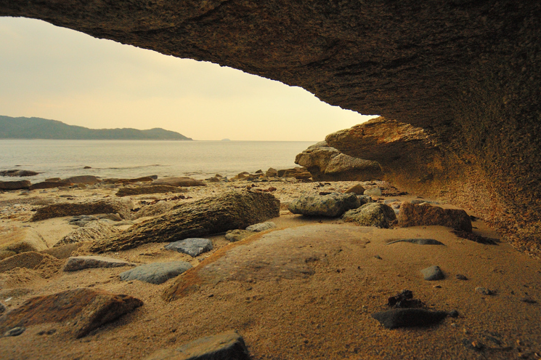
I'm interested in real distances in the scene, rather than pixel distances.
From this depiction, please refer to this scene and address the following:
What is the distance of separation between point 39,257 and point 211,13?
2781mm

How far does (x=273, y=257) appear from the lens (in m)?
2.29

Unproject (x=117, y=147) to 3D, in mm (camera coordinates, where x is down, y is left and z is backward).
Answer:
(-6730, 31726, -65382)

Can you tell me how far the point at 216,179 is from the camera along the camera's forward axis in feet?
46.5

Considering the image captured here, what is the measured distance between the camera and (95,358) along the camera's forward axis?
1.45m

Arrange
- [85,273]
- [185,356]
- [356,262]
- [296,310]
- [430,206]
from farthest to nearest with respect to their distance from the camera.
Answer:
[430,206] → [85,273] → [356,262] → [296,310] → [185,356]

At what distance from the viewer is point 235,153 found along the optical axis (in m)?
45.2

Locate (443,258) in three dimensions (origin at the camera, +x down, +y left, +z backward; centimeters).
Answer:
(66, -147, -212)

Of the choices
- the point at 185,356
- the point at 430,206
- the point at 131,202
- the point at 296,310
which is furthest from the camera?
the point at 131,202

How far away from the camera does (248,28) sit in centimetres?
196

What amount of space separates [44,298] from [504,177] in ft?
12.3

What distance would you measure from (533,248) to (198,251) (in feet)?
10.5

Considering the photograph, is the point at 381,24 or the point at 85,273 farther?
the point at 85,273

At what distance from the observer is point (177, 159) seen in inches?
1235

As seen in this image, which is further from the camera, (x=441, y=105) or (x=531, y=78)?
(x=441, y=105)

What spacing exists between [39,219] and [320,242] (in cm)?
518

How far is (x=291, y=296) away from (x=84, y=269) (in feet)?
6.73

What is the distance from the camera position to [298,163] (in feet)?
34.3

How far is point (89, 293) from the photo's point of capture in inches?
74.4

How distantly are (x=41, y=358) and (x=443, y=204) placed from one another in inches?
205

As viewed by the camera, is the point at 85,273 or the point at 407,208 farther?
the point at 407,208

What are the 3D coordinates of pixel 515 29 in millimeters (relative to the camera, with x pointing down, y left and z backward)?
(-979, -1607, -1620)

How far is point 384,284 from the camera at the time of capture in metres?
1.82
